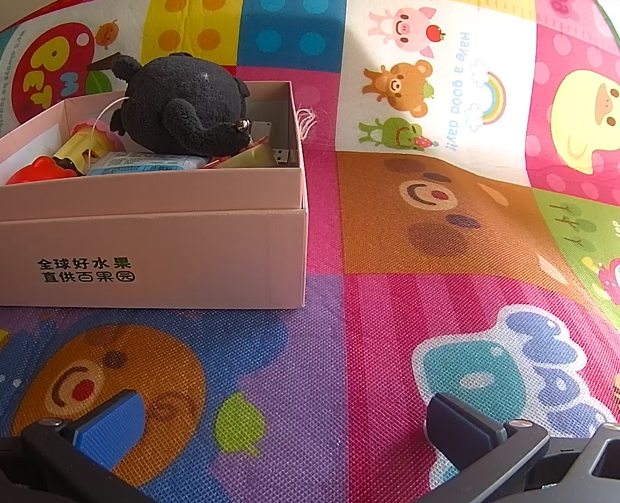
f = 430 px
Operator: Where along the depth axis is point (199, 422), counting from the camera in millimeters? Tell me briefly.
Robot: 144 mm.
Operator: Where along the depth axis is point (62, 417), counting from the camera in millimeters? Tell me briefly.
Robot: 138 mm.
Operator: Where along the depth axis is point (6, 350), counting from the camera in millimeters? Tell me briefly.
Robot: 164 mm.
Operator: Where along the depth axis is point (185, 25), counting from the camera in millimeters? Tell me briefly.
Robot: 379 mm.
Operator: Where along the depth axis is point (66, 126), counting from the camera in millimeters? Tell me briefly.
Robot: 296 mm.
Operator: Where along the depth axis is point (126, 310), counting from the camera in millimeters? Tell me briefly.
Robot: 192 mm.
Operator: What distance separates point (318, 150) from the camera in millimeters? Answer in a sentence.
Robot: I'd estimate 389 mm.
